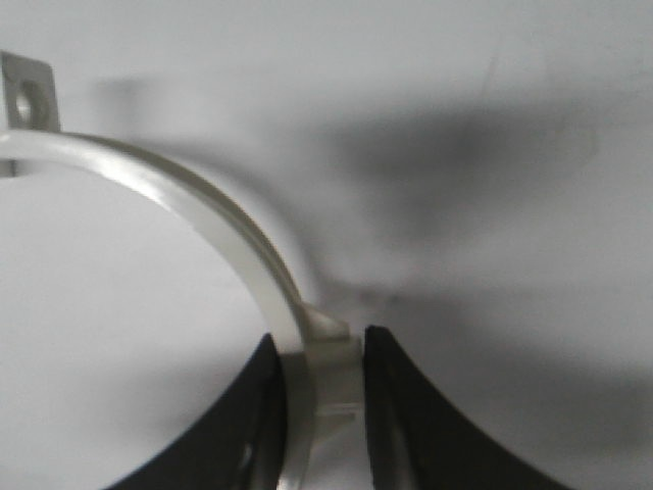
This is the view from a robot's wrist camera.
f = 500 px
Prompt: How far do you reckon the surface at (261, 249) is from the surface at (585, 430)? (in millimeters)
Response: Just about 110 millimeters.

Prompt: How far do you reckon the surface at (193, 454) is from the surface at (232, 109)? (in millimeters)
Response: Just about 96 millimeters.

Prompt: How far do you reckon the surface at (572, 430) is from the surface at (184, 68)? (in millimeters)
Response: Just about 149 millimeters.

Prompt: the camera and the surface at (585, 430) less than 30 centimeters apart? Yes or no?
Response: yes

